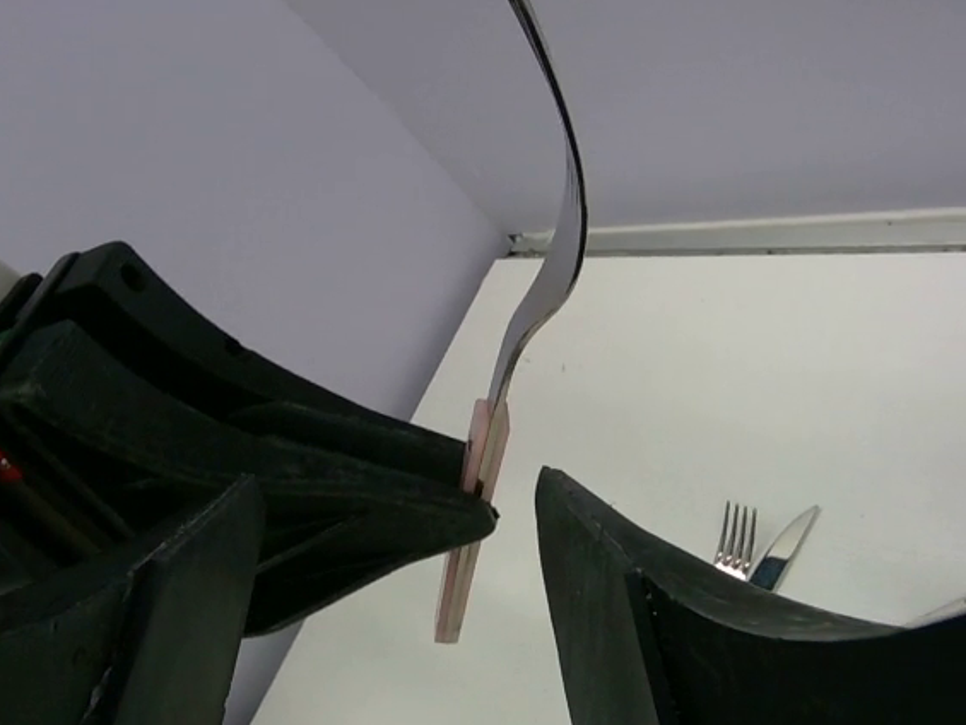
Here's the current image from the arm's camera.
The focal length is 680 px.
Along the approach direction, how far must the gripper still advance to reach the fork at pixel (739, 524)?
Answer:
0.160 m
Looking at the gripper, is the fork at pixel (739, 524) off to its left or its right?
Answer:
right
